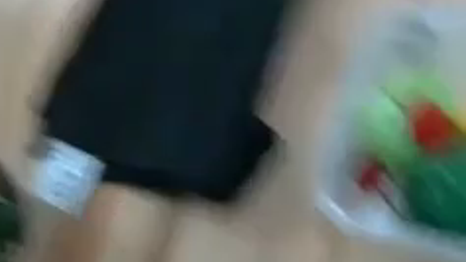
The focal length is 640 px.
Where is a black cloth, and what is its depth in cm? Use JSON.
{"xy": [152, 99], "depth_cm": 42.7}
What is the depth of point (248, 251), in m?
0.399
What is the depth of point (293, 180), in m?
0.403
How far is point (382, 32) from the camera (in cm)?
41.7
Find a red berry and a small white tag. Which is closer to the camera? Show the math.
Red berry: at (431, 125), depth ~ 34.2 cm
Small white tag: at (69, 168), depth ~ 42.5 cm
Comparison: 34.2 < 42.5
Answer: red berry
